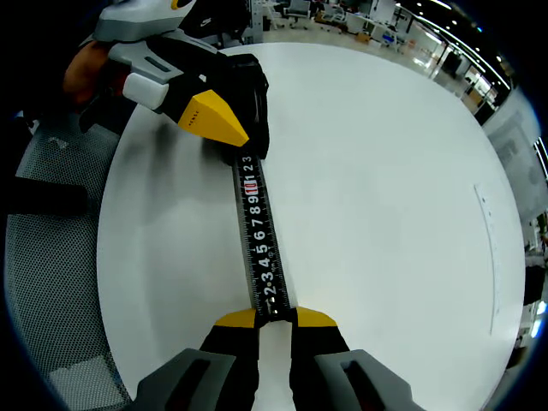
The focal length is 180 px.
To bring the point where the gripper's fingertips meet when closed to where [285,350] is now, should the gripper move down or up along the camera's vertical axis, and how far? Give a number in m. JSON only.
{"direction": "down", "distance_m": 0.043}

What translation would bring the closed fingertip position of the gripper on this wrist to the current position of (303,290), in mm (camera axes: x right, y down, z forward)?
(17, -6, 7)

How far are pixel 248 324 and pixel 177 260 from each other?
93 millimetres

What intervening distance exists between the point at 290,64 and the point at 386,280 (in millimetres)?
352

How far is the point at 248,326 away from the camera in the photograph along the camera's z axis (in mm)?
77

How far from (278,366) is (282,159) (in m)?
0.185

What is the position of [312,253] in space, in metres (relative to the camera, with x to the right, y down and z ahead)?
(0.028, 0.028, 0.141)

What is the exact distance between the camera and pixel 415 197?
0.160 meters

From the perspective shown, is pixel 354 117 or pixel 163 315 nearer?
pixel 163 315

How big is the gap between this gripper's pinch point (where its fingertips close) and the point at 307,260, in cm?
3.8

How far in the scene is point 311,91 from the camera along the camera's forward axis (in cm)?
20.5

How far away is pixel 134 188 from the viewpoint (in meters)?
0.158

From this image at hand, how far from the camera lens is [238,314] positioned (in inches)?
3.52

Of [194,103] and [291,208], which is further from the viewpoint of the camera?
[291,208]

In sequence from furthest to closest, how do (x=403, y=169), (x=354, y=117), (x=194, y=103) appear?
(x=354, y=117) > (x=403, y=169) > (x=194, y=103)

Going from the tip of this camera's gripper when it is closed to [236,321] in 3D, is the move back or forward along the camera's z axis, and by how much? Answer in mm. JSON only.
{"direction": "back", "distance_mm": 44}

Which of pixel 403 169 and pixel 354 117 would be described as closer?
pixel 403 169

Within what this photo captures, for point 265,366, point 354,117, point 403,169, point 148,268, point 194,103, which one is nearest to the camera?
point 194,103

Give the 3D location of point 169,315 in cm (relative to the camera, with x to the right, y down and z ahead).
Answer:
(-9.3, 8.4, 12.1)

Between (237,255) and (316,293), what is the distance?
6.9 centimetres

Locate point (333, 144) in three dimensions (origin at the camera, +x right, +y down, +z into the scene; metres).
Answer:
(0.061, -0.079, 0.175)

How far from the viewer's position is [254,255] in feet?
0.401

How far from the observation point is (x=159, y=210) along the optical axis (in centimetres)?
15.0

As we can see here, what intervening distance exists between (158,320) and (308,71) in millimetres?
391

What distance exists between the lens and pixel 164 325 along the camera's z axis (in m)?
0.118

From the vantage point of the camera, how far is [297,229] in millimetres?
147
